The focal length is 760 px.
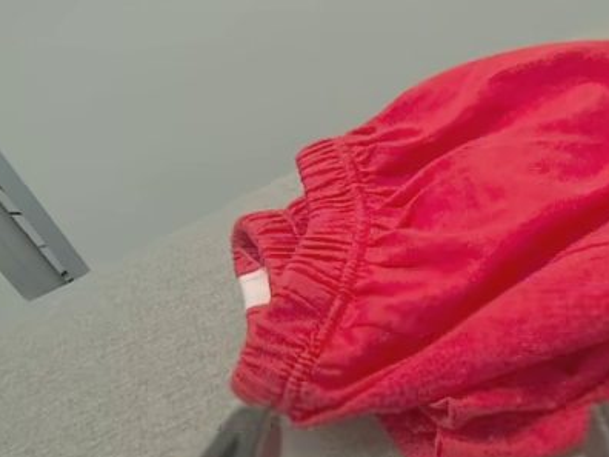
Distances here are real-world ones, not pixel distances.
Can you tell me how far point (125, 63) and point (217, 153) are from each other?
98 millimetres

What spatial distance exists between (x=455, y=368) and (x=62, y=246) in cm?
59.4

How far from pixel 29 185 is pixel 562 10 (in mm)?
476

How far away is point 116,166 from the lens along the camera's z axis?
68.0 cm

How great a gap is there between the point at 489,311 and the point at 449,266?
2.1 centimetres

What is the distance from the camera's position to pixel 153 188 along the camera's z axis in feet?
2.269

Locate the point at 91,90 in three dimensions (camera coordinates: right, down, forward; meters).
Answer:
(-0.165, -0.105, 0.654)

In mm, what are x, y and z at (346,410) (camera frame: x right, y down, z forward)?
(9, 41, 167)

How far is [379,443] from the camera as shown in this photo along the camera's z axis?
7.22 inches

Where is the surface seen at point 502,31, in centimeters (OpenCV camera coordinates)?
(17.2, -17.0, 67.8)

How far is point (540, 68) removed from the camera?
23.8 centimetres

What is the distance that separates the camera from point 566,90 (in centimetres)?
23.7

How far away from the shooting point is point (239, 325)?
265 millimetres

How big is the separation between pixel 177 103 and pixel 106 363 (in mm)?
413

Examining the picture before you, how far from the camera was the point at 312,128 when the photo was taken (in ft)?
2.261

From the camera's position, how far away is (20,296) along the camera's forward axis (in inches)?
27.97

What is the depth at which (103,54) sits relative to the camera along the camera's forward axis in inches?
25.35
